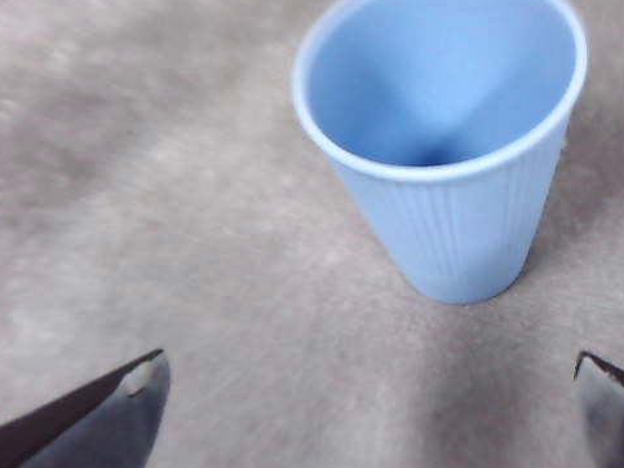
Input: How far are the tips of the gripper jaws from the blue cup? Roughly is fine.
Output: ~5 inches
